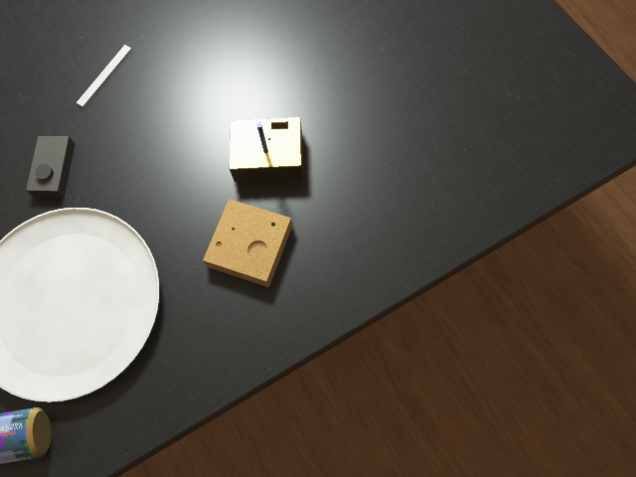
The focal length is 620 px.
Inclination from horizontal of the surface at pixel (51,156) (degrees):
0
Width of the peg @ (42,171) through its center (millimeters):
21
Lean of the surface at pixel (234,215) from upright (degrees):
90
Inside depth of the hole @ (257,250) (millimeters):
4
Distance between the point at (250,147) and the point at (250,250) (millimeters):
129
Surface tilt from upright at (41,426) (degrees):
0
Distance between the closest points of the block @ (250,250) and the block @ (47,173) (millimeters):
215
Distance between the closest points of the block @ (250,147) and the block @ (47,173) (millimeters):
217
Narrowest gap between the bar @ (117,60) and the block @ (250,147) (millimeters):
206
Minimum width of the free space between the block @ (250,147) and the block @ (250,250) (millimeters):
34
